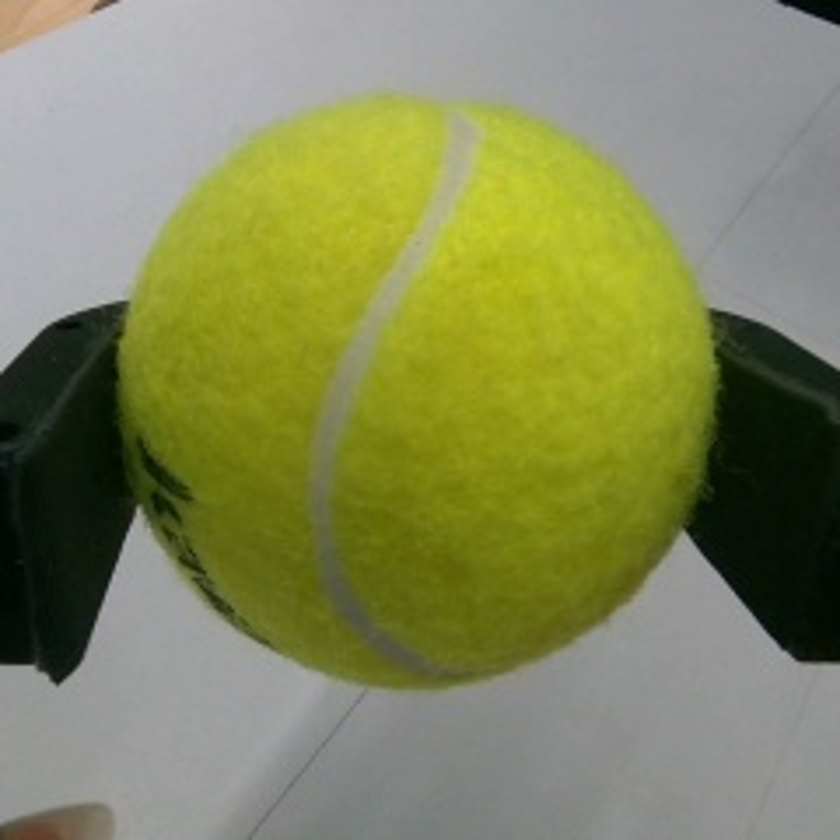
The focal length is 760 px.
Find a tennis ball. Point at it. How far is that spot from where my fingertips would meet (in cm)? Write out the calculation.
Where the fingertips would meet: at (383, 387), depth ~ 10.8 cm
Tennis ball: at (418, 362), depth ~ 5.6 cm
Forward = object depth - fingertip depth = 5.6 - 10.8 = -5.2 cm
Right of the fingertips ~ 0.0 cm
Down from the fingertips ~ 0.0 cm
Straight-line distance = sqrt(forward**2 + right**2 + down**2) = sqrt((-5.2)**2 + 0.0**2 + 0.0**2) = 5.2 cm
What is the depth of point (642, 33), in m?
0.402
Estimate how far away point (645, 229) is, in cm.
6.6
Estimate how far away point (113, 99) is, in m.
0.326
